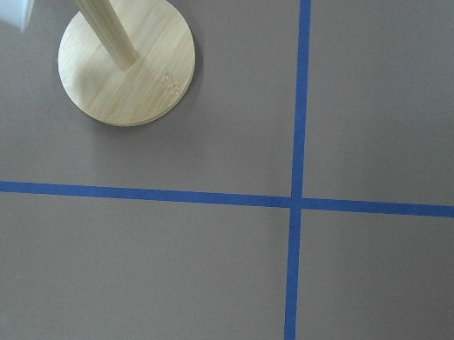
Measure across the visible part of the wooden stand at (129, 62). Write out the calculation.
Actual size ~ 12.8 cm
Edges: (58, 62), (194, 62)
Size in pixels = 194 - 58 = 136 px
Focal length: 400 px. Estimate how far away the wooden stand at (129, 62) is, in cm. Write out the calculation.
Depth = focal length * actual size / size in pixels = 400 * 12.8 / 136 = 37.6 cm
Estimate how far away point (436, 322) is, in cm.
35.6
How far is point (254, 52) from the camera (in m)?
0.380
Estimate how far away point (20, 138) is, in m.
0.389
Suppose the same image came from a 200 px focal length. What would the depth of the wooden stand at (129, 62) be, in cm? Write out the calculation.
Depth = focal length * actual size / size in pixels = 200 * 12.8 / 136 = 18.8 cm
